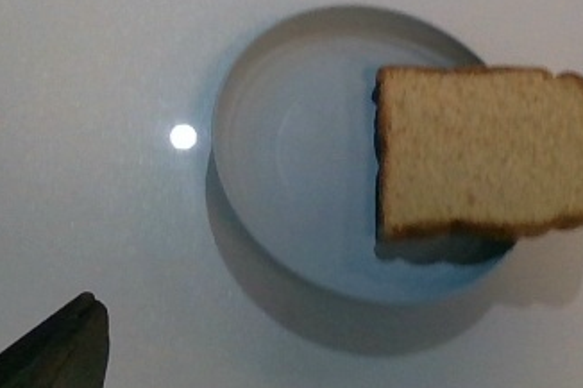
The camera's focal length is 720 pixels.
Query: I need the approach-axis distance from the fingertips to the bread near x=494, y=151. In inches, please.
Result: 11.1
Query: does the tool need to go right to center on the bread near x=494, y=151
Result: yes
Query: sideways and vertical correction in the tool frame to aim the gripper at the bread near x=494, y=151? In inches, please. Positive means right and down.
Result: (3.3, 4.9)
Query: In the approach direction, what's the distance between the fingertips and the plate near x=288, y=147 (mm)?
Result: 290
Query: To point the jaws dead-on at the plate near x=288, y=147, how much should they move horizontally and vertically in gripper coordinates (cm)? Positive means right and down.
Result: (-3.3, 12.4)
